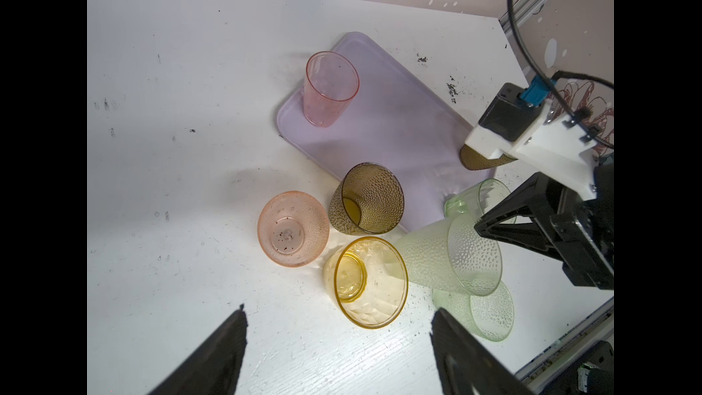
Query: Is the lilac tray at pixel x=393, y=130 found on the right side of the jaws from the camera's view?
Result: Yes.
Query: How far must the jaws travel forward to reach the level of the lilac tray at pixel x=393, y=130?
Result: That'd be 0.346m.
